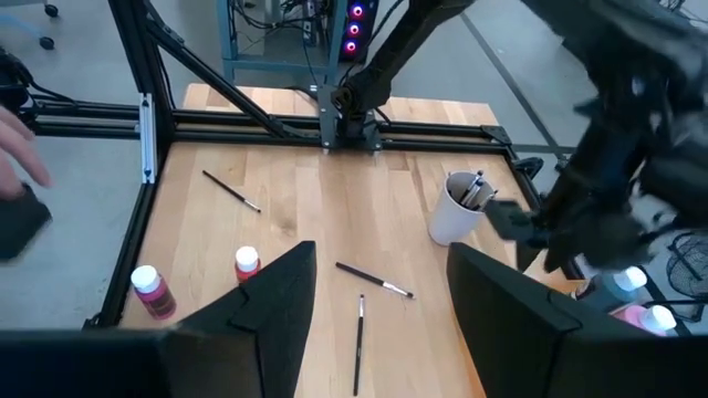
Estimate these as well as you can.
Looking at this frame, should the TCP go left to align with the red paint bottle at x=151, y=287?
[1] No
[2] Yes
2
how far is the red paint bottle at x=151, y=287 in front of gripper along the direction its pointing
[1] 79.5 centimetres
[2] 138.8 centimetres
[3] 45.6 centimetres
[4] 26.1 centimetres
4
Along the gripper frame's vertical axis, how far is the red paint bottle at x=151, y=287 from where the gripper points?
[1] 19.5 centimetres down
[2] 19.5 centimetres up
1
